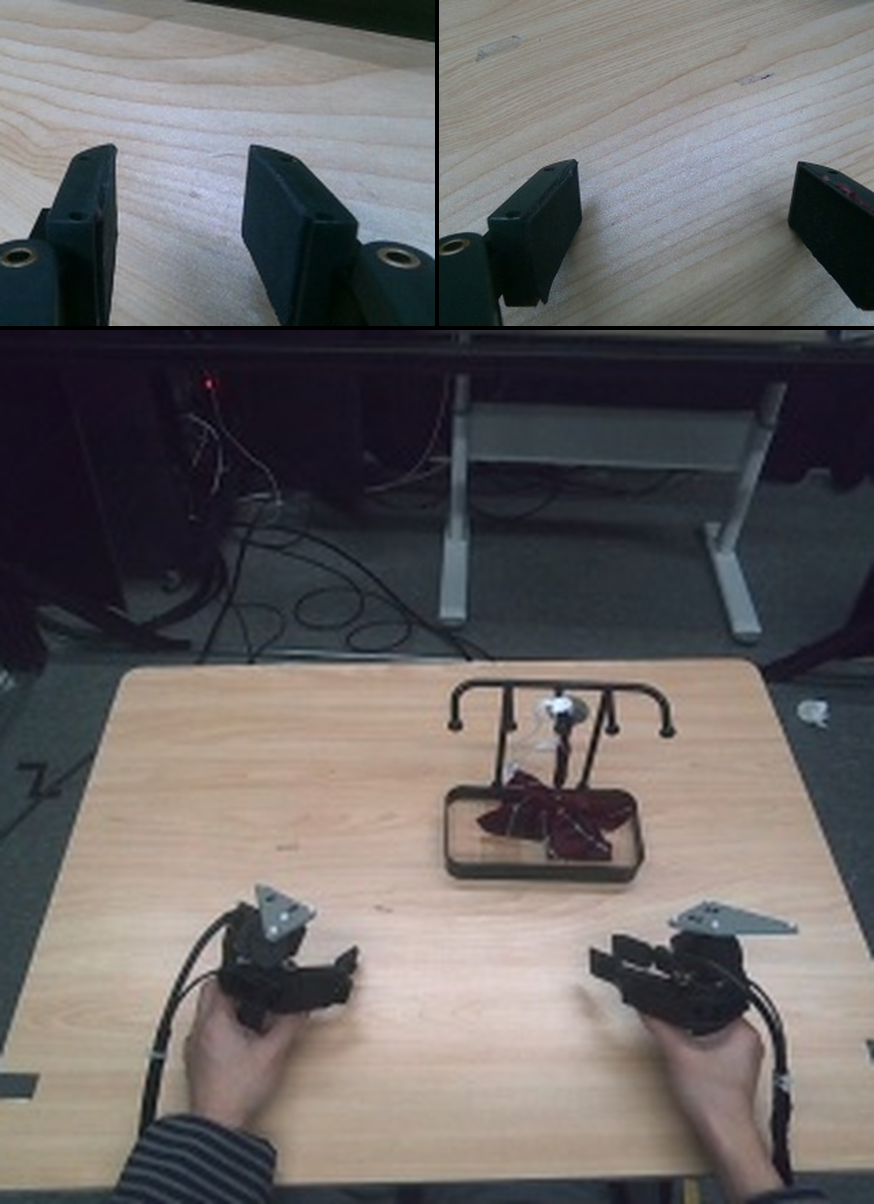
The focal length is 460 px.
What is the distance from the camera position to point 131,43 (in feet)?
0.591

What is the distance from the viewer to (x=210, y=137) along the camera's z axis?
14.6cm

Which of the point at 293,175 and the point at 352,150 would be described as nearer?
the point at 293,175

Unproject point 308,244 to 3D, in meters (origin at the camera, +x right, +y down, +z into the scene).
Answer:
(0.014, 0.013, 0.075)

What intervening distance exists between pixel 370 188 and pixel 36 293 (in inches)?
3.75

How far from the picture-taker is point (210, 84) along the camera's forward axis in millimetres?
159

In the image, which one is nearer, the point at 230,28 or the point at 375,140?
the point at 375,140

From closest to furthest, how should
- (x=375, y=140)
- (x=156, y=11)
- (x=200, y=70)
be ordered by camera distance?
(x=375, y=140), (x=200, y=70), (x=156, y=11)

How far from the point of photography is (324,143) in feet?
0.452

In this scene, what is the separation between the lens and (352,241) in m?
0.075

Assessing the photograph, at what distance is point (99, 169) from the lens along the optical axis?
88mm

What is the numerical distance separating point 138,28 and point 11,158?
74 mm

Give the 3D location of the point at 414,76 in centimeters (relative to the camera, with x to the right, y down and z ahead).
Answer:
(5.7, -2.5, 14.6)

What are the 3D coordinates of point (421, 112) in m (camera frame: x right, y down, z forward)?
(0.056, -0.014, 0.138)

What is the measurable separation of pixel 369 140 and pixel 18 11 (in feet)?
0.563

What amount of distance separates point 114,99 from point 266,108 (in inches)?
2.15

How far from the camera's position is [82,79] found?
0.570ft

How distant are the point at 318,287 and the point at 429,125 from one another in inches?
3.04

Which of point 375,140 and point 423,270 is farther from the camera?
point 375,140

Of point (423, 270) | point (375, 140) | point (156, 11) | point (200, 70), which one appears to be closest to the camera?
point (423, 270)

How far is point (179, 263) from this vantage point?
0.124 m

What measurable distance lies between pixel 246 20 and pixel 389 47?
0.050 m

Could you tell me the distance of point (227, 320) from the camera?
114 mm
